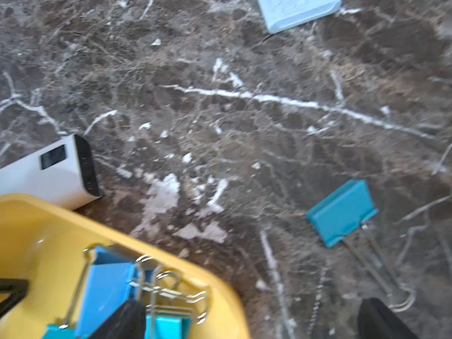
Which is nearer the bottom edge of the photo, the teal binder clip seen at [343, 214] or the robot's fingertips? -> the robot's fingertips
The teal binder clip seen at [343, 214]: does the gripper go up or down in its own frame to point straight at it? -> down
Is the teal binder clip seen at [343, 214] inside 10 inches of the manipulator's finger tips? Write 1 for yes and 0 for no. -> 1
